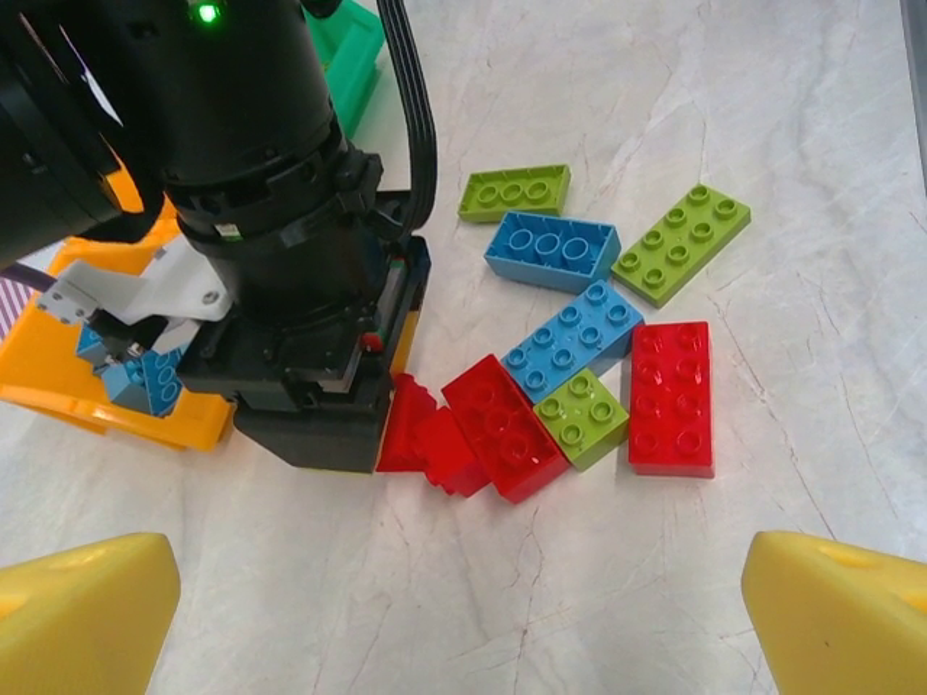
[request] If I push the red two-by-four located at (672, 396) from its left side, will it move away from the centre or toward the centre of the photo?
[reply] Away from the centre
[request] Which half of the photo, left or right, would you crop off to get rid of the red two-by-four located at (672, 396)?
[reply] Right
